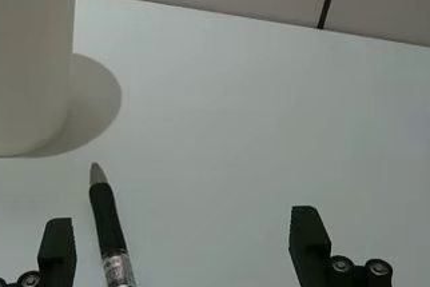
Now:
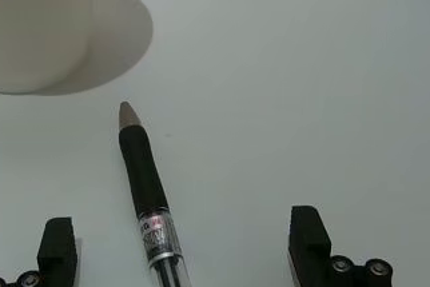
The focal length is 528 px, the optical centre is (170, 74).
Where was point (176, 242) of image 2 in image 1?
[132, 276]
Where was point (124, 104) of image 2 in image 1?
[95, 165]
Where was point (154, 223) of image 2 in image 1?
[114, 262]
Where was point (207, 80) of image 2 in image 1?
[164, 142]
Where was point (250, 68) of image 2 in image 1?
[200, 130]
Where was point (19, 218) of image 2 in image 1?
[8, 259]
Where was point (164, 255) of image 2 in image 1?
out of view
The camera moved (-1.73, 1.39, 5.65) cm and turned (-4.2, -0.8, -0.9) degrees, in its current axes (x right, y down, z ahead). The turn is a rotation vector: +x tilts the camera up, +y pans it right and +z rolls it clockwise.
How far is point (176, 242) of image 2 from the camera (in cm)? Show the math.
Match in image 1: (132, 276)
Lens distortion: small
Without the rotation = (132, 276) rotated by (4.2, 0.8, 0.9) degrees = (137, 232)
Disparity in x = 137 − 176 = -39 px
Pixels from centre = 137 − 170 = -33 px
Depth = (focal length × move right − pixels from centre × move ahead) ÷ disparity = (528 × (-1.73) − (-33) × 5.65) ÷ (-39) = (-913.44 − (-186.45)) ÷ (-39) = -726.99 ÷ (-39) = 18.6 cm
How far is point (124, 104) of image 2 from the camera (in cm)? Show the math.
Match in image 1: (95, 165)
Lens distortion: small
Without the rotation = (95, 165) rotated by (4.2, 0.8, 0.9) degrees = (102, 124)
Disparity in x = 102 − 124 = -22 px
Pixels from centre = 102 − 170 = -68 px
Depth = (focal length × move right − pixels from centre × move ahead) ÷ disparity = (528 × (-1.73) − (-68) × 5.65) ÷ (-22) = (-913.44 − (-384.2)) ÷ (-22) = -529.24 ÷ (-22) = 24.1 cm
